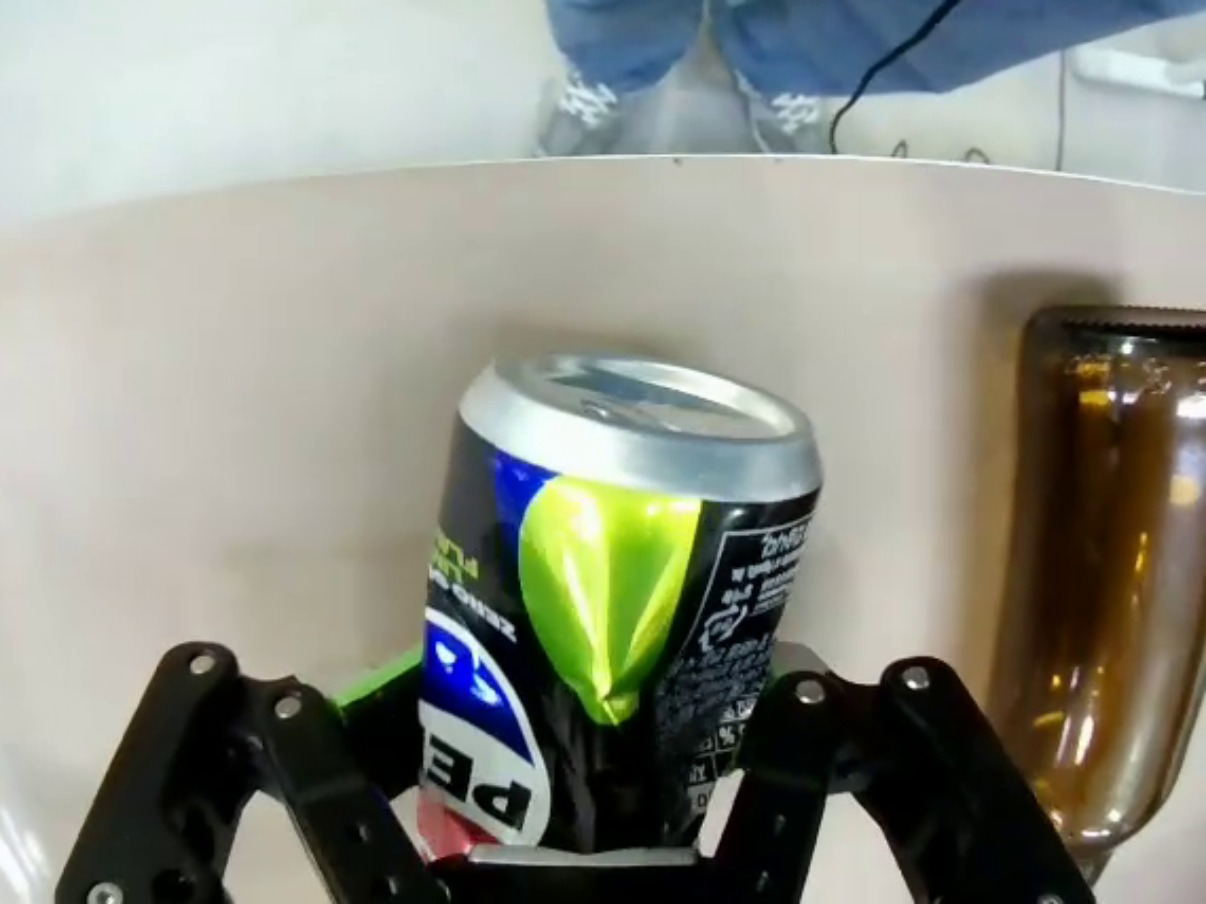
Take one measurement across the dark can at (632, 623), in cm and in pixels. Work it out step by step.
True size: about 4.7 cm
Edge pixels: (429, 586), (771, 650)
Apparent size = sqrt((771 - 429)^2 + (650 - 586)^2) = 348 px
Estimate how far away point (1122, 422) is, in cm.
10.6
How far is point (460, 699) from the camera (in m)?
0.095
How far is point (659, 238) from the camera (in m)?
0.139
